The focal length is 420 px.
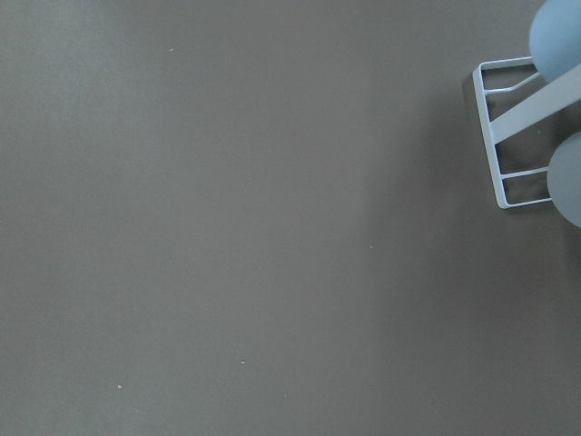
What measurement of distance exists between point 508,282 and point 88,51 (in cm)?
43.9

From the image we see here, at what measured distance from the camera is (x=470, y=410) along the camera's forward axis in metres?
0.36

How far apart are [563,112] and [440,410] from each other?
290mm

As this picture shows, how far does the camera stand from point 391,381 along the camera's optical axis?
36.5 cm

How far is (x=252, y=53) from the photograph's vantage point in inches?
15.52

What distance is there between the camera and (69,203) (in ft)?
1.25

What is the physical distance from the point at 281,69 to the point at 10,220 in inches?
11.13

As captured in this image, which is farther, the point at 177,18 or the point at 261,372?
the point at 177,18

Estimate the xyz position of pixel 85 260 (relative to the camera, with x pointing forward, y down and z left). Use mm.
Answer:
(377, 35, 183)

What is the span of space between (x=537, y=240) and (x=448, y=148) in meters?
0.11

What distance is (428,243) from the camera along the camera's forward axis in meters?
0.38

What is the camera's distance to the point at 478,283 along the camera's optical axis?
1.223 ft

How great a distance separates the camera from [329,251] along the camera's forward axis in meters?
0.38

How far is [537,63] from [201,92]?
0.905 feet

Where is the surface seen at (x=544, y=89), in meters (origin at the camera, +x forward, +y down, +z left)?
(0.289, -0.090, -0.174)

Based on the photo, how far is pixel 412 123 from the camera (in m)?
0.39

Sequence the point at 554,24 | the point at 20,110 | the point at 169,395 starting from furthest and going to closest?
the point at 20,110 > the point at 169,395 > the point at 554,24

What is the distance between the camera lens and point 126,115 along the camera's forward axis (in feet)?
1.28

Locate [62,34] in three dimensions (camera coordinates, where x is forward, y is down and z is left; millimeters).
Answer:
(397, -175, 216)

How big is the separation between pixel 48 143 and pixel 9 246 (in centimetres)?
9.9

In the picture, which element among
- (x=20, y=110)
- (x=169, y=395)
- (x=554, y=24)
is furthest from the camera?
(x=20, y=110)

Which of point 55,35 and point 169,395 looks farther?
point 55,35
